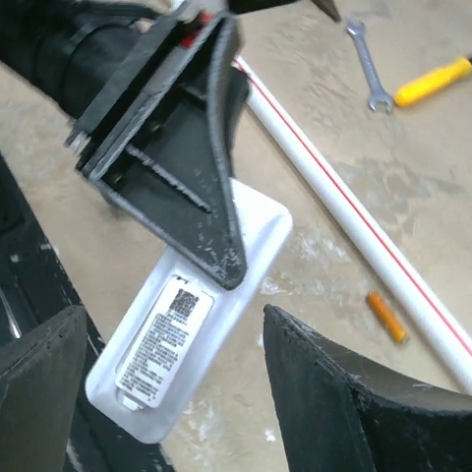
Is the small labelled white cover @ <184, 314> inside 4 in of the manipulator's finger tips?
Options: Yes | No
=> Yes
